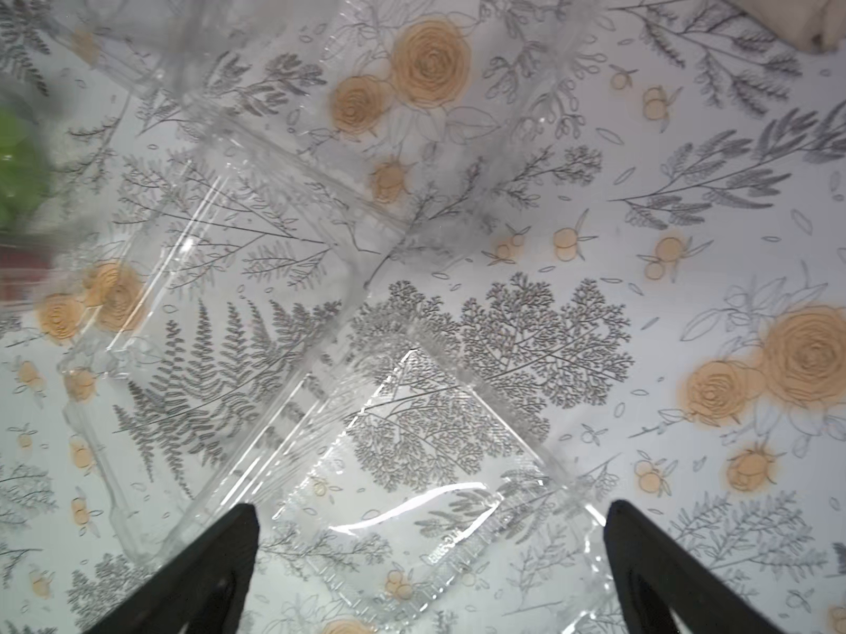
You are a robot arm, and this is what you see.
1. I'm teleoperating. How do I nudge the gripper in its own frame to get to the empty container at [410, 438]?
Left by 1.0 cm, then down by 5.2 cm, then forward by 8.3 cm
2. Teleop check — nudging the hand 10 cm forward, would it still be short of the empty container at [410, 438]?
No
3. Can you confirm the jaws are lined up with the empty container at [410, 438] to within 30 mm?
No
